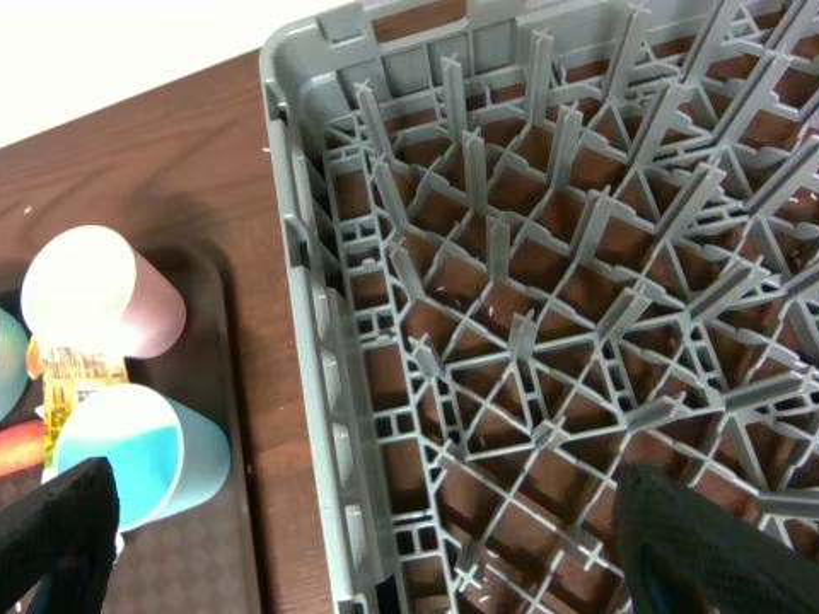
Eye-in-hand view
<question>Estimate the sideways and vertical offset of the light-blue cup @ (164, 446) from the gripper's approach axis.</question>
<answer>Left: 137 mm / down: 162 mm</answer>
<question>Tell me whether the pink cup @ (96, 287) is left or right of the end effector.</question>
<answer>Left</answer>
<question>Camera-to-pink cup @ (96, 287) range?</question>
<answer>369 mm</answer>
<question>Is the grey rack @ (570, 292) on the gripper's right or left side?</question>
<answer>Right</answer>
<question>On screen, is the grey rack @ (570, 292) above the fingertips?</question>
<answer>Yes</answer>
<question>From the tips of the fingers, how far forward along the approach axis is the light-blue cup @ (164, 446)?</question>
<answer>216 mm</answer>
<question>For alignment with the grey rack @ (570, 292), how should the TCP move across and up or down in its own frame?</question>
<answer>Right: 121 mm / down: 65 mm</answer>
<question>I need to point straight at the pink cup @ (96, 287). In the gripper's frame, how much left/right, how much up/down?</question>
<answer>Left: 187 mm / down: 72 mm</answer>
